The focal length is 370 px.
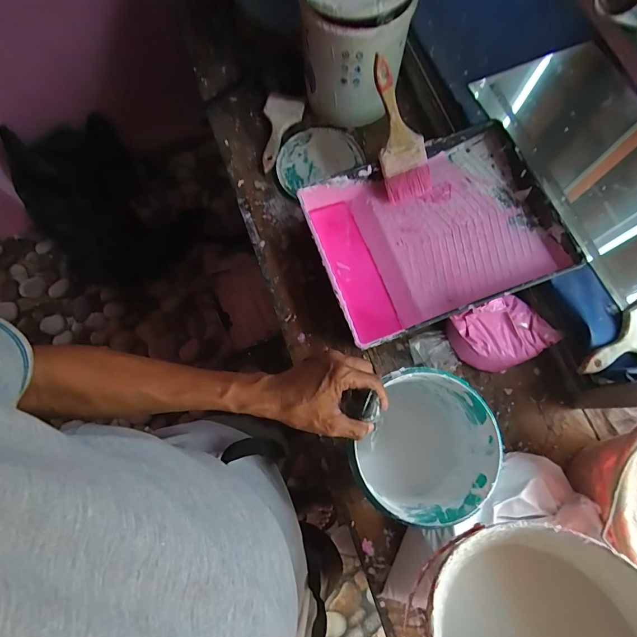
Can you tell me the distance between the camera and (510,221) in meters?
0.59

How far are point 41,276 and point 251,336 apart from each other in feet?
2.80

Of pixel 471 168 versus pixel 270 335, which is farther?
pixel 270 335

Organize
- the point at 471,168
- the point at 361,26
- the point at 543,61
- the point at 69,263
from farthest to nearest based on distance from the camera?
the point at 69,263
the point at 543,61
the point at 471,168
the point at 361,26

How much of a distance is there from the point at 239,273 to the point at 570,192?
1.15 m

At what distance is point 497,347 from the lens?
1.886 ft

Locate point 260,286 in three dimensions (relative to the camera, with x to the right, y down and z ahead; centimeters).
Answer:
(-24.0, -13.0, 151.7)

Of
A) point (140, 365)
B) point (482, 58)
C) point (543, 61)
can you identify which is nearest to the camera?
point (140, 365)

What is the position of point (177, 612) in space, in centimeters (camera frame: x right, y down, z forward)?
(-8.4, 17.5, 22.0)

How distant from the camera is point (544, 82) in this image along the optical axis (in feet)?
3.21

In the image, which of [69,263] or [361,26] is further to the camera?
[69,263]

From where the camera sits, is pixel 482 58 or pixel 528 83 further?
pixel 528 83

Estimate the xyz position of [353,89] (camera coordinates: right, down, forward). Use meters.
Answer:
(0.062, -0.403, 0.651)

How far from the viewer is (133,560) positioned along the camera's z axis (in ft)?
0.68

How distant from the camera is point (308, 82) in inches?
27.86

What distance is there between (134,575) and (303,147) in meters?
0.70

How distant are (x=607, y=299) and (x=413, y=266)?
300 millimetres

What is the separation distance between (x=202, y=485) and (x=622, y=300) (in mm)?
662

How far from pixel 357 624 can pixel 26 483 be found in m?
1.32

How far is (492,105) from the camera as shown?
1141 millimetres

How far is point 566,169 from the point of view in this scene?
107.5cm

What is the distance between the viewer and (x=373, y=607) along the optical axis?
3.778 ft

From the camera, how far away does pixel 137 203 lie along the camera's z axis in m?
1.43
